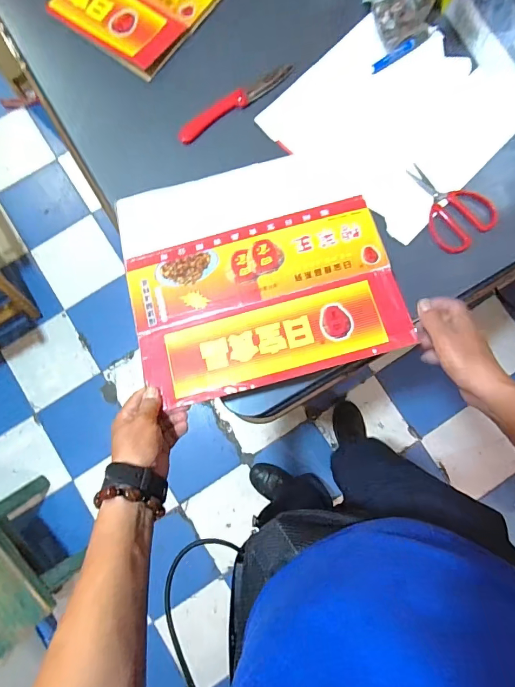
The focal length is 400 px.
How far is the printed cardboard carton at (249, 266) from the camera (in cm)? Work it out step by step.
Edge pixels: (132, 315), (386, 251)
Actual size across the view ~ 34.1 cm
Size in pixels = sqrt((386 - 132)**2 + (315 - 251)**2) = 262 px
Depth = focal length * actual size / size in pixels = 400 * 34.1 / 262 = 52.1 cm
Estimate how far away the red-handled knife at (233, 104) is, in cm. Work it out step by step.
Edge pixels: (178, 139), (291, 65)
Actual size across the view ~ 20.4 cm
Size in pixels = sqrt((291 - 178)**2 + (139 - 65)**2) = 135 px
Depth = focal length * actual size / size in pixels = 400 * 20.4 / 135 = 60.4 cm
